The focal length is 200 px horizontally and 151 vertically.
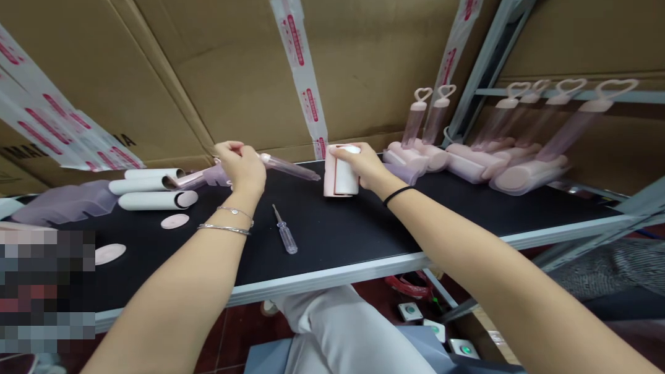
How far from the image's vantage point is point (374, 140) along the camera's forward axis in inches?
21.52

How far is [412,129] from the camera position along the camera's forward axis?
0.389 m

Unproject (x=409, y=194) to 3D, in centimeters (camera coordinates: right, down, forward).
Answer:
(9.8, 1.4, 25.7)

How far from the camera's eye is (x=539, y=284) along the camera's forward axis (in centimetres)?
16.6

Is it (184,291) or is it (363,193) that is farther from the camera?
(363,193)

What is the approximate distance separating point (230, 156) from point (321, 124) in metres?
0.282

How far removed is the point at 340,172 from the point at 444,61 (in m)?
0.400

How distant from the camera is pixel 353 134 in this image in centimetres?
51.8

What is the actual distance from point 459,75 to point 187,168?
682mm

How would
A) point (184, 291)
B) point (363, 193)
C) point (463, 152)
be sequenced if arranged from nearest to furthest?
point (184, 291)
point (363, 193)
point (463, 152)

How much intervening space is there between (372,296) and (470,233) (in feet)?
3.326

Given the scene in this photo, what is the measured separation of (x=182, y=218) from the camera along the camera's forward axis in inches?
11.98

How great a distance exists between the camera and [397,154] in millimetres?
430

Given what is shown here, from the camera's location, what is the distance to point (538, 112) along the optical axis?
38.0 cm

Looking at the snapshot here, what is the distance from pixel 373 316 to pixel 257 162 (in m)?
0.409

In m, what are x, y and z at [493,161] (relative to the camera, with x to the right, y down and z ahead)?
(0.271, -0.056, 0.359)

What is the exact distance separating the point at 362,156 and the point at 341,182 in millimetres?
63

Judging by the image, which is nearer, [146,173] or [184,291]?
[184,291]

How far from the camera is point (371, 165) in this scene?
0.287m

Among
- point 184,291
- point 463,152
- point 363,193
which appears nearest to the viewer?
point 184,291

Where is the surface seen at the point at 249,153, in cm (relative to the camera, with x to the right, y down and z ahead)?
(-11.6, -6.1, 27.2)

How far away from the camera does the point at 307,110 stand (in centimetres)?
45.3
